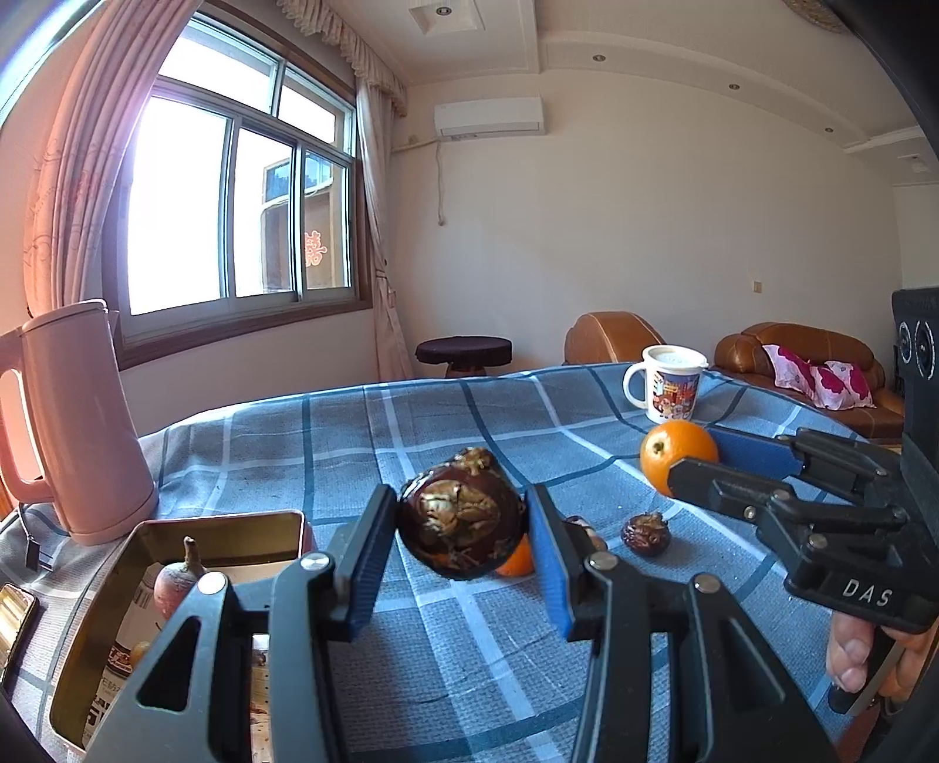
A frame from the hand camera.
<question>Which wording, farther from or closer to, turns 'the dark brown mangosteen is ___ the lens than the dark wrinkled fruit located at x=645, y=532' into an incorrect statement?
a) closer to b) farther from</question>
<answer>b) farther from</answer>
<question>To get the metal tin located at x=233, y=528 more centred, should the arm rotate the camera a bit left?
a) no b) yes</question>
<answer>b) yes</answer>
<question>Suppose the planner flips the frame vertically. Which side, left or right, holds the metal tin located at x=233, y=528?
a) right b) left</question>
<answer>b) left</answer>
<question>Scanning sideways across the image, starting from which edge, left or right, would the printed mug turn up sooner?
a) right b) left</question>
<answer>a) right</answer>
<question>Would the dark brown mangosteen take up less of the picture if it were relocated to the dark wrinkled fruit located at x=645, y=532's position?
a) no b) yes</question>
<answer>b) yes</answer>
